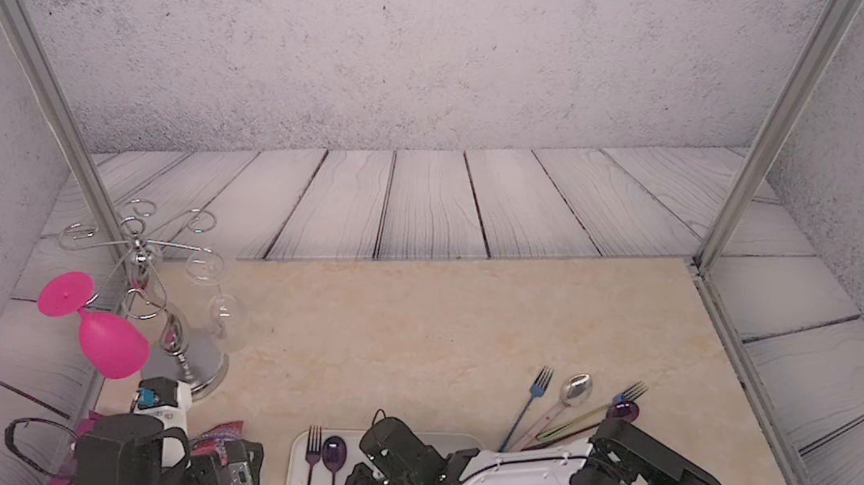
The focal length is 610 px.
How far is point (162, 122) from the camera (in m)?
1.040
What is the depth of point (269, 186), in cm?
113.2
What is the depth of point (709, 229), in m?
1.208
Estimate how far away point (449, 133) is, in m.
1.055
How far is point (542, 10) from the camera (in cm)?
90.3
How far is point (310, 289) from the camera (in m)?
1.197
